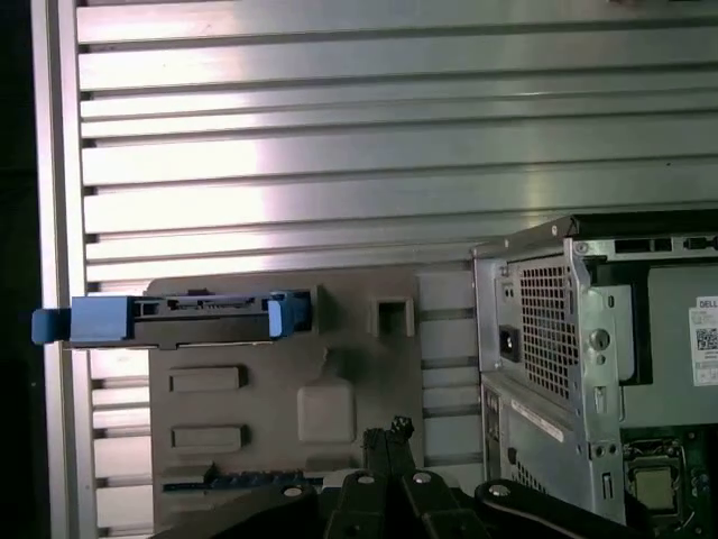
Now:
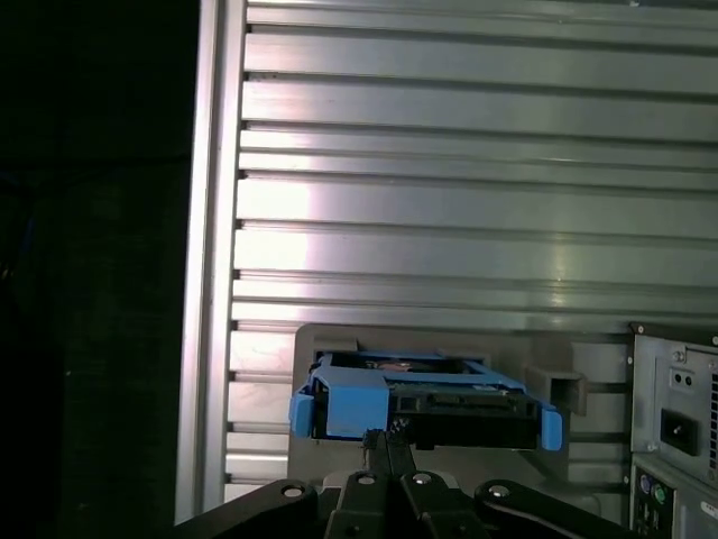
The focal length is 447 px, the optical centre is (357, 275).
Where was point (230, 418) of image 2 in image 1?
[95, 375]
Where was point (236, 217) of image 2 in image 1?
[83, 183]
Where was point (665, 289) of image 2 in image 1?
[505, 214]
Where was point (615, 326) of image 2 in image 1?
[459, 254]
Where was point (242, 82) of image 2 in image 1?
[79, 54]
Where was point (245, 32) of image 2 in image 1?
[76, 5]
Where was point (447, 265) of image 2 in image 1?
[289, 210]
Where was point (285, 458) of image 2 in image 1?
[150, 409]
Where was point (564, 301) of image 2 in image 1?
[407, 234]
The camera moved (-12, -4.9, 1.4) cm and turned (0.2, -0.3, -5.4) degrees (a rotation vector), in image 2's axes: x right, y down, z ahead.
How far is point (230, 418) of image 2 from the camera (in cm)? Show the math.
Match in image 1: (95, 375)
Lens distortion: small
With the camera's turn undone = (95, 375) rotated by (-0.2, 0.3, 5.4) degrees = (90, 351)
Parallax in x = 90 - 230 = -140 px
Pixels from centre = 90 - 357 = -267 px
Depth = (focal length * move right - pixels from centre * move ahead) / parallax = (447 * (-12) - (-267) * 1.4) / (-140) = (-5364 - (-373.8)) / (-140) = -4990.2 / (-140) = 35.6 cm
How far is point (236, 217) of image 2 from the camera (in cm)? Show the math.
Match in image 1: (83, 183)
Lens distortion: small
With the camera's turn undone = (83, 183) rotated by (-0.2, 0.3, 5.4) degrees = (96, 160)
Parallax in x = 96 - 236 = -140 px
Pixels from centre = 96 - 357 = -261 px
Depth = (focal length * move right - pixels from centre * move ahead) / parallax = (447 * (-12) - (-261) * 1.4) / (-140) = (-5364 - (-365.4)) / (-140) = -4998.6 / (-140) = 35.7 cm
